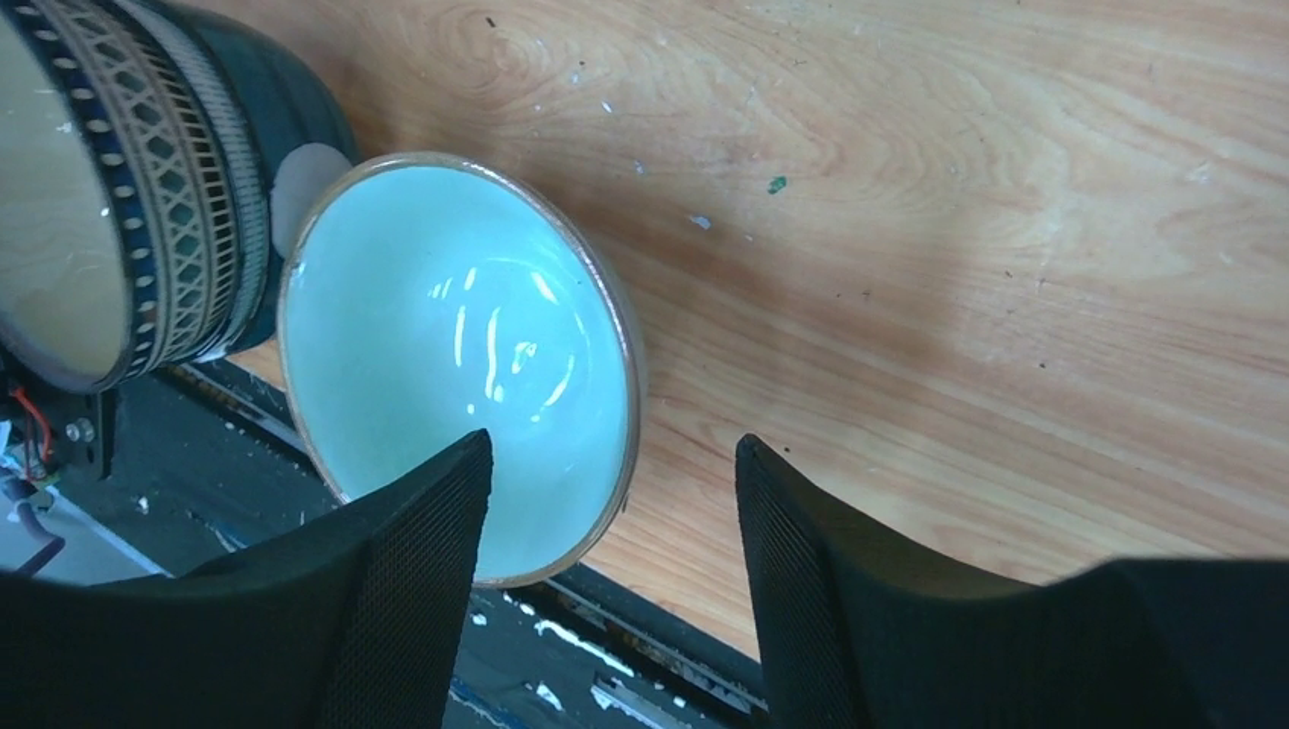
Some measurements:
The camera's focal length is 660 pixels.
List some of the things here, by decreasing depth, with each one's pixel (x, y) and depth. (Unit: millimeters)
light blue bowl: [427, 301], 204 mm
dark teal patterned bowl: [158, 161], 157 mm

